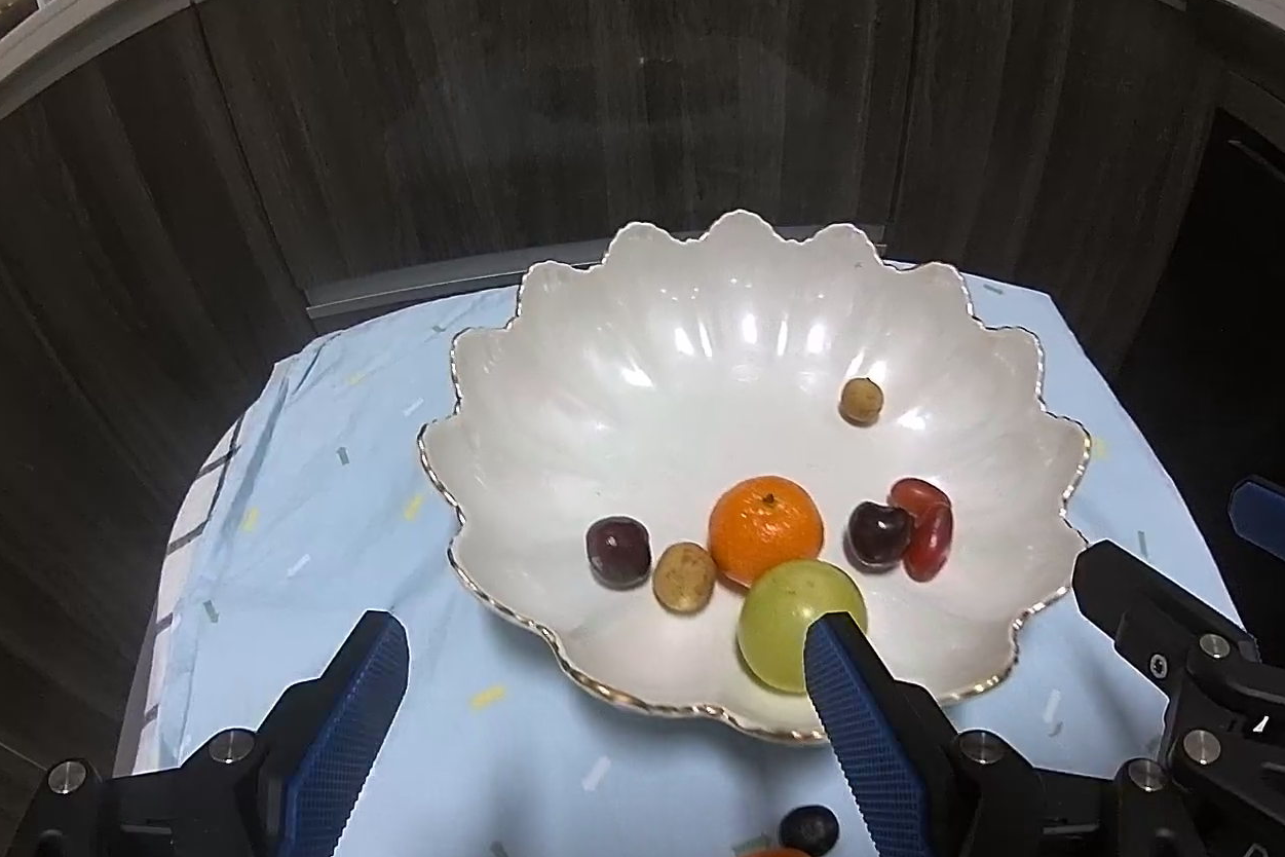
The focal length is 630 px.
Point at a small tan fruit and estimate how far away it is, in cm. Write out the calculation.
Pixel: (683, 576)
Edge pixels: (669, 611), (699, 545)
Size in the image = √((699 − 669)² + (611 − 545)²) = 72 px
Physical size ≈ 2.9 cm
Depth = focal length × physical size ÷ size in the image = 630 × 2.9 ÷ 72 = 25.4 cm
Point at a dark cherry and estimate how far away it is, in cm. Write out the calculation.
Pixel: (616, 551)
Edge pixels: (613, 517), (624, 591)
Size in the image = √((624 − 613)² + (591 − 517)²) = 75 px
Physical size ≈ 3.2 cm
Depth = focal length × physical size ÷ size in the image = 630 × 3.2 ÷ 75 = 26.9 cm
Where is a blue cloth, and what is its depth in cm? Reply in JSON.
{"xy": [327, 497], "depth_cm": 31.3}
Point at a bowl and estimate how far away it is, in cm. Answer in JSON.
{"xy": [648, 424], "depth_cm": 32.9}
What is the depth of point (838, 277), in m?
0.330
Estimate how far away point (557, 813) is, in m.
0.208
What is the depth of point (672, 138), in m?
0.485
